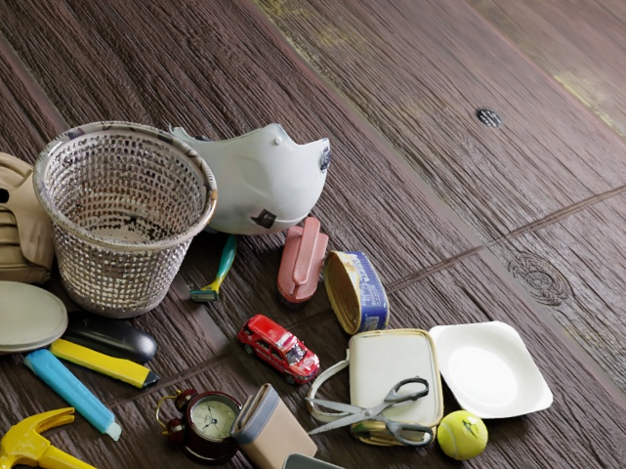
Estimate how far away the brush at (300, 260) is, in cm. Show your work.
Opposite edges: (313, 216), (291, 304)
Actual span across the view ≈ 13.3 cm
Span in pixels = √((313 - 291)² + (304 - 216)²) = 91 px
Focal length ≈ 900 px
Depth = focal length × actual span / span in pixels = 900 × 13.3 / 91 = 131.5 cm
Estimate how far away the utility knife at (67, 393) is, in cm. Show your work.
Opposite edges: (30, 352), (120, 435)
Actual span across the view ≈ 15.3 cm
Span in pixels = √((120 - 30)² + (435 - 352)²) = 122 px
Depth = focal length × actual span / span in pixels = 900 × 15.3 / 122 = 112.9 cm
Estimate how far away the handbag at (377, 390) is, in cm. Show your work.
Opposite edges: (305, 397), (443, 397)
Actual span across the view ≈ 18.8 cm
Span in pixels = 443 - 305 = 138 px
Depth = focal length × actual span / span in pixels = 900 × 18.8 / 138 = 122.6 cm
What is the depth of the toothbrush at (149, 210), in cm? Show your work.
Opposite edges: (64, 212), (212, 213)
Actual span across the view ≈ 22.0 cm
Span in pixels = √((212 - 64)² + (213 - 212)²) = 148 px
Depth = focal length × actual span / span in pixels = 900 × 22.0 / 148 = 133.8 cm
